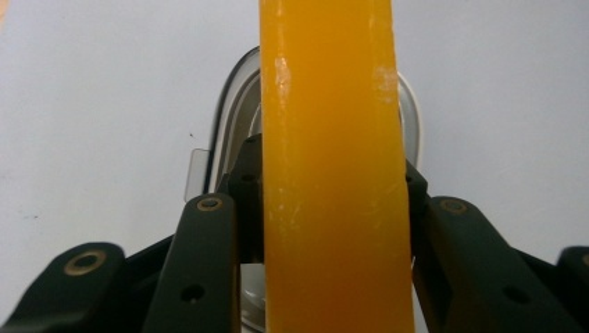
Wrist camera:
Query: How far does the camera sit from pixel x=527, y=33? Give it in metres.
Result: Approximately 0.183 m.
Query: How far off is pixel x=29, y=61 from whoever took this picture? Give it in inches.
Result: Approximately 7.3 in.
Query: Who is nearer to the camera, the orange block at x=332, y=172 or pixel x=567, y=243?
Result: The orange block at x=332, y=172.
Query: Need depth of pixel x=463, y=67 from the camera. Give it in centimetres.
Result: Approximately 18.0 cm.
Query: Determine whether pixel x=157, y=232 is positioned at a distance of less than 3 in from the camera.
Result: No.
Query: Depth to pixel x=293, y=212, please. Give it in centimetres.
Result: Approximately 7.0 cm.
